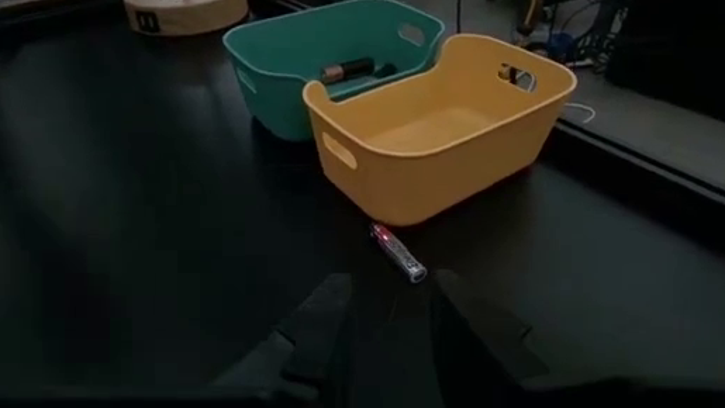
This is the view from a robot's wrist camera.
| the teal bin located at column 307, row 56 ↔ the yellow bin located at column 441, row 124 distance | 0.135 m. |
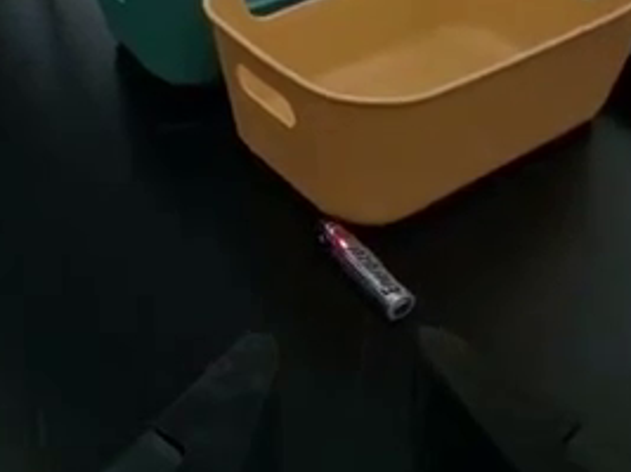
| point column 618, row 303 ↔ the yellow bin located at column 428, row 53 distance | 0.149 m. |
